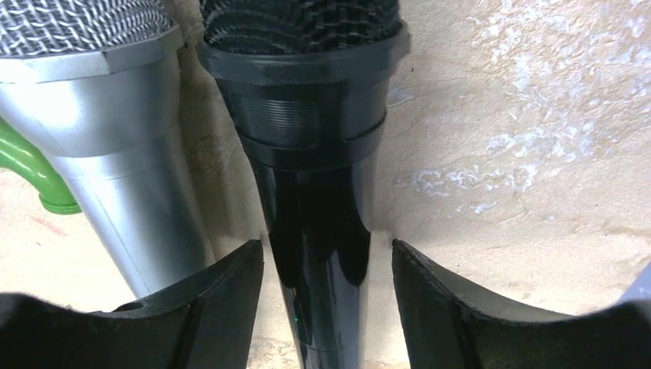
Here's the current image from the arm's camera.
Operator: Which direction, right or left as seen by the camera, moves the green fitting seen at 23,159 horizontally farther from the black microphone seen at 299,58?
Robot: left
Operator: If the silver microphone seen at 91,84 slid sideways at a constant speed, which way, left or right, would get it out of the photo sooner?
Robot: left
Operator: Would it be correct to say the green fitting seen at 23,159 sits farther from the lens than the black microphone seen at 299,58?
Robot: yes
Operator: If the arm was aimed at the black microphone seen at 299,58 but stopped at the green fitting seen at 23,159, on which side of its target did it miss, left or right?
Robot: left
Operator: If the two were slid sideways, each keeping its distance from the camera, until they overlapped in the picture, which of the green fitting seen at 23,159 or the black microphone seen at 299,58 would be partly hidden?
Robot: the green fitting
